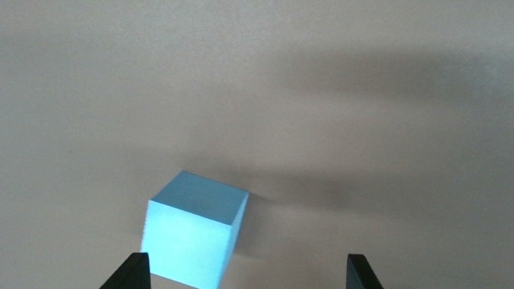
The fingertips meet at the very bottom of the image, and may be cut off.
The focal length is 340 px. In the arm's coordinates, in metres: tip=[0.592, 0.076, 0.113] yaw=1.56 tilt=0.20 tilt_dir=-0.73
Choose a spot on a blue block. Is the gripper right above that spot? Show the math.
Blue block: at (194, 216)
Where the gripper would land: (275, 189)
Offset right in the image ~ -0.047 m
Offset up in the image ~ 0.002 m
Image right, in the arm's axes = (cos(yaw), sin(yaw)) = (cos(1.56), sin(1.56)) = (0.011, 1.000)
Image up, in the arm's axes = (-sin(yaw), cos(yaw)) = (-1.000, 0.011)
Move = offset right * image right + offset up * image up = -0.047 * (0.011, 1.000) + 0.002 * (-1.000, 0.011) = (-0.003, -0.047) m
Target = tip + move = (0.592, 0.076) + (-0.003, -0.047) = (0.589, 0.029) m
Length of the move = sqrt((-0.003)**2 + (-0.047)**2) = 0.047 m
Lined up (within 0.02 m)? 0.047 >= 0.02, so no
